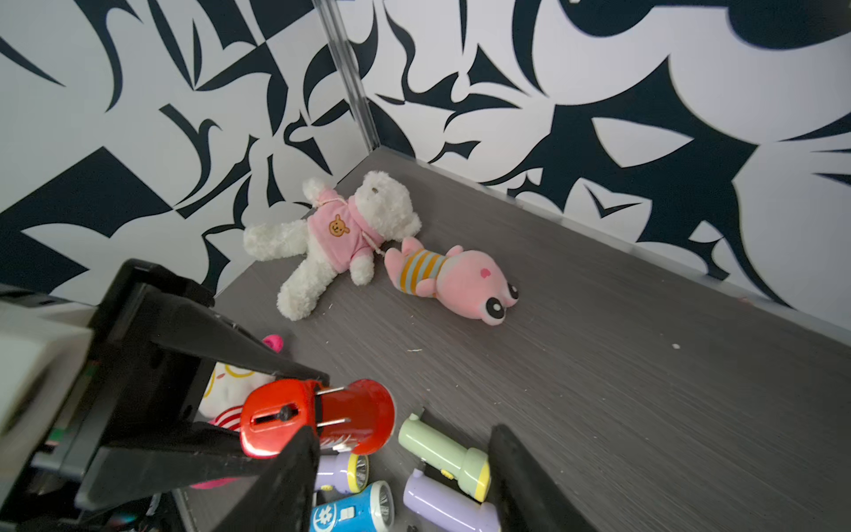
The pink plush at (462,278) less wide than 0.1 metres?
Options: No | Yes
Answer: Yes
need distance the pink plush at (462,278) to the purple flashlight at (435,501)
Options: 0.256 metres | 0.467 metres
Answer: 0.256 metres
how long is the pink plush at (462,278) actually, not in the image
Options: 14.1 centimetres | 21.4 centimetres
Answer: 21.4 centimetres
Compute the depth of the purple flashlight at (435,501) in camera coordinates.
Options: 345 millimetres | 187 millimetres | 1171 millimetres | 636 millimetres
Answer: 345 millimetres
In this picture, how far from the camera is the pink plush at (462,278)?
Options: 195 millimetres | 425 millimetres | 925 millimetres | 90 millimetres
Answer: 425 millimetres
